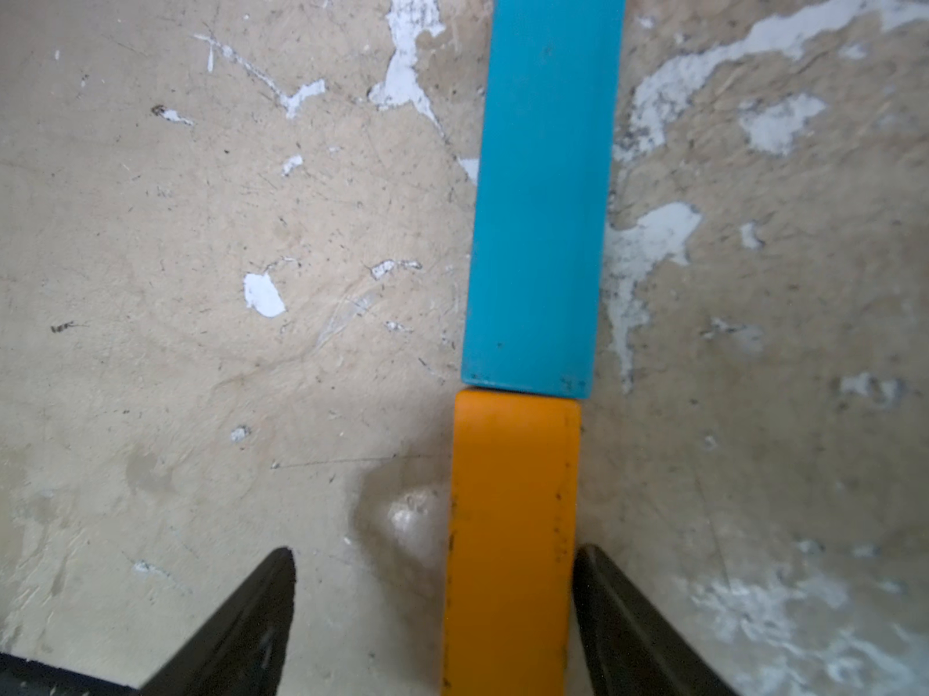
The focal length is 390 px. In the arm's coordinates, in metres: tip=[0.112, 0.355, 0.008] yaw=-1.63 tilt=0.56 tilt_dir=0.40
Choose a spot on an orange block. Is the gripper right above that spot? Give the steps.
Orange block: at (511, 547)
Spot straight below the gripper: (446, 546)
Offset right in the picture ≈ 0.018 m
Offset up in the picture ≈ 0.009 m
Picture right, in the arm's axes = (cos(yaw), sin(yaw)) = (cos(-1.63), sin(-1.63)) = (-0.059, -0.998)
Picture up, in the arm's axes = (-sin(yaw), cos(yaw)) = (0.998, -0.059)
Move = offset right × picture right + offset up × picture up = 0.018 × (-0.059, -0.998) + 0.009 × (0.998, -0.059) = (0.008, -0.018) m
Target = tip + move = (0.112, 0.355) + (0.008, -0.018) = (0.120, 0.337) m
Distance to move = √(0.008² + (-0.018)²) = 0.01970 m
Lined up (within 0.02 m)? 0.01970 < 0.02, so yes
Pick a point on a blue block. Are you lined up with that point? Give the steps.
Blue block: at (557, 42)
Spot straight below the gripper: (446, 546)
Offset right in the picture ≈ 0.028 m
Offset up in the picture ≈ 0.116 m
Picture right, in the arm's axes = (cos(yaw), sin(yaw)) = (cos(-1.63), sin(-1.63)) = (-0.059, -0.998)
Picture up, in the arm's axes = (-sin(yaw), cos(yaw)) = (0.998, -0.059)
Move = offset right × picture right + offset up × picture up = 0.028 × (-0.059, -0.998) + 0.116 × (0.998, -0.059) = (0.114, -0.035) m
Target = tip + move = (0.112, 0.355) + (0.114, -0.035) = (0.226, 0.320) m
Distance to move = √(0.114² + (-0.035)²) = 0.119 m
Lined up (within 0.02 m)? 0.119 ≥ 0.02, so no
